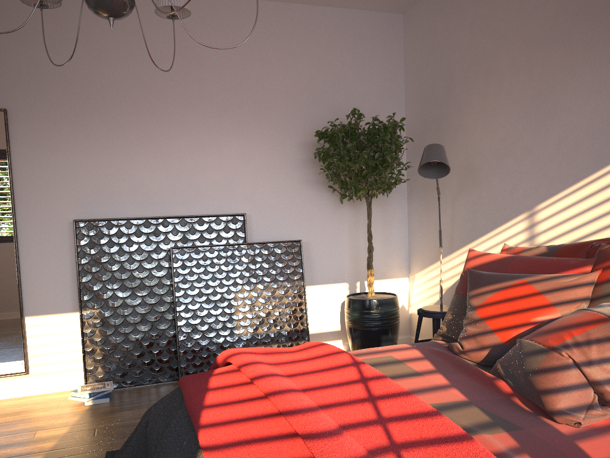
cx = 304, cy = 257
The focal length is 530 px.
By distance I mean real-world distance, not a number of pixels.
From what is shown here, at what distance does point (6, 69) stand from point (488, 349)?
11.7 feet

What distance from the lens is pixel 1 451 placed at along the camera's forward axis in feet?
9.36

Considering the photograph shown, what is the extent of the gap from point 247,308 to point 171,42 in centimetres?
209

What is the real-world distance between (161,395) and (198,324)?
56 cm

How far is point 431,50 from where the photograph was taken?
421cm

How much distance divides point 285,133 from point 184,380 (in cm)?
254

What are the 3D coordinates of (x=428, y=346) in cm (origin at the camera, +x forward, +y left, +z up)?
(258, -60, -43)

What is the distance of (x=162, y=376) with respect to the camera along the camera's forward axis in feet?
12.9

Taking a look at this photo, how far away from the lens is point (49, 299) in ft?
12.4

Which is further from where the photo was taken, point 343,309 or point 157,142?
point 343,309

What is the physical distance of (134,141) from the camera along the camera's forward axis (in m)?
3.92

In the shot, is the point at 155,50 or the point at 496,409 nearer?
the point at 496,409

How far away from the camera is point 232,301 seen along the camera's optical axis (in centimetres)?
401

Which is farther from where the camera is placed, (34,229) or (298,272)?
(298,272)

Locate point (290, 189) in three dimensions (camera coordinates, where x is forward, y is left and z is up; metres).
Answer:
(4.34, 0.12, 0.56)

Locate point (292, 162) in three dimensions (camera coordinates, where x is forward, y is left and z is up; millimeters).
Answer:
(4330, 105, 784)

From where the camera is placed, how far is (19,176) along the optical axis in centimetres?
368

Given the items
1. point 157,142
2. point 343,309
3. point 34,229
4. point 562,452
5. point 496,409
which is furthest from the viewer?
point 343,309

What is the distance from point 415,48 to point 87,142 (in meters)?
2.73

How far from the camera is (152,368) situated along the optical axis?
3919 millimetres

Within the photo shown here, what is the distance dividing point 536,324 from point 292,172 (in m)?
2.53

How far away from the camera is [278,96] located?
4260mm

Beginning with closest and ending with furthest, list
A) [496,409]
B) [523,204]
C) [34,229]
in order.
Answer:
[496,409] < [523,204] < [34,229]
